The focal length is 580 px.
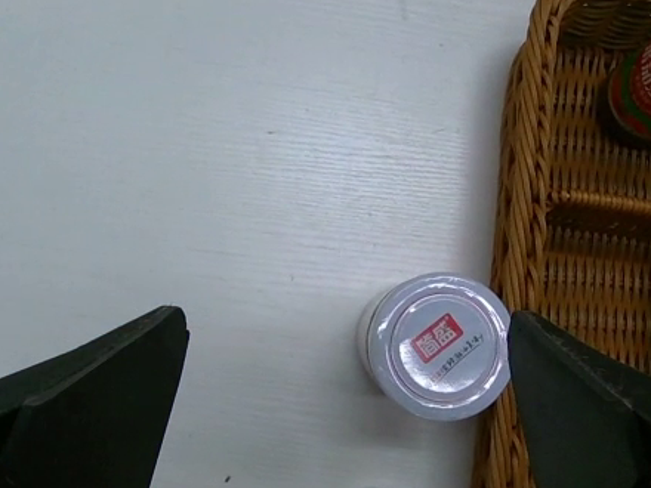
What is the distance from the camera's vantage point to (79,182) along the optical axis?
1.112ft

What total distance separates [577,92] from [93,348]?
0.32 m

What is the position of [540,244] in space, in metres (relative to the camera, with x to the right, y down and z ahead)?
(0.104, 0.000, 0.275)

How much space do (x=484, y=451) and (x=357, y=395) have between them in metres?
0.07

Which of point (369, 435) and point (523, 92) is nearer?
point (523, 92)

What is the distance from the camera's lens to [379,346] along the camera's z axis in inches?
9.23

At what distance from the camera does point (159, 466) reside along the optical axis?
318 millimetres

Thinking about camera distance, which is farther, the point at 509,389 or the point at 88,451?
the point at 509,389

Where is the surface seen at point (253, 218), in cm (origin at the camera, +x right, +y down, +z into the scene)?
(-4.0, -1.5, 33.6)

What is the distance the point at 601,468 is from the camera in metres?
0.09

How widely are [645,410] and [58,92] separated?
352mm

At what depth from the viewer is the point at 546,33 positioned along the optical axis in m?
0.29

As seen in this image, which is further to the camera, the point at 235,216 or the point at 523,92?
the point at 235,216

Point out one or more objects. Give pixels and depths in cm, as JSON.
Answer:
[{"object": "table", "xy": [126, 119], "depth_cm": 34.4}]

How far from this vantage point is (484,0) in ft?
1.17

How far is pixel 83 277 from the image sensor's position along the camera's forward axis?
332 mm

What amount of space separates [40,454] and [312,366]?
0.795ft

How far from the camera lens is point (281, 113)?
345mm
